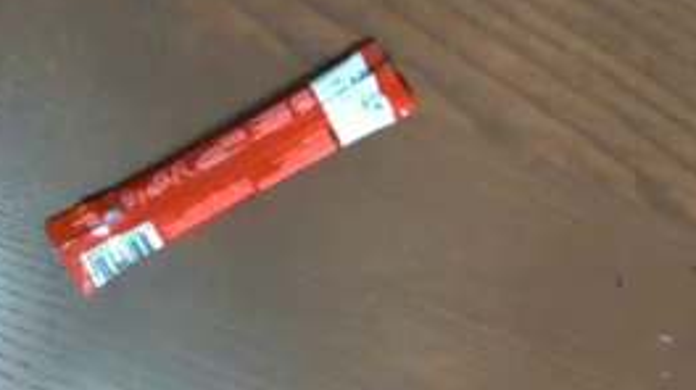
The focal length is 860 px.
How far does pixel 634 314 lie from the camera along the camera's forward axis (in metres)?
0.424

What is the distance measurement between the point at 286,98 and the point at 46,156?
0.102m

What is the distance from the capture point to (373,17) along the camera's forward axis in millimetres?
364

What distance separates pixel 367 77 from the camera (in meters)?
0.359

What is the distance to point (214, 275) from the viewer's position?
0.364m

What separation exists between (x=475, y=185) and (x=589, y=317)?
0.281 ft

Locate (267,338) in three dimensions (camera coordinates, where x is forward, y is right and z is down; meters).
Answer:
(0.376, -0.036, 0.063)

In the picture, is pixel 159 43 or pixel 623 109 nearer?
pixel 159 43

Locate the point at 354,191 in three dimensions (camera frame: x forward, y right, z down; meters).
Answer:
(0.375, 0.001, -0.002)

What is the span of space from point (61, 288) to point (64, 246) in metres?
0.020

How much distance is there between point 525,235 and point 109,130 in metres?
0.190

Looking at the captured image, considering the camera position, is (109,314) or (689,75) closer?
(109,314)

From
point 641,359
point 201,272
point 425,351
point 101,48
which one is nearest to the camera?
point 101,48

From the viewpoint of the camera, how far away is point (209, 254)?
14.25 inches

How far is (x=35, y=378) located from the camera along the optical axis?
35.1 centimetres

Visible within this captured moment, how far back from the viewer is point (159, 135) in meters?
0.347

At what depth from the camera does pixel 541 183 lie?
39.8cm

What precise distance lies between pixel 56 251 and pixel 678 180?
0.915ft

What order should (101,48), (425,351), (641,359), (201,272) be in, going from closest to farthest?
(101,48)
(201,272)
(425,351)
(641,359)

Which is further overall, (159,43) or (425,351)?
(425,351)

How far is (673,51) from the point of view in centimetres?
40.4

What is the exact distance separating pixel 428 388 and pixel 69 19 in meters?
0.227

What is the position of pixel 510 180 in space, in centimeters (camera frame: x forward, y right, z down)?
(39.4, 6.9, -0.6)
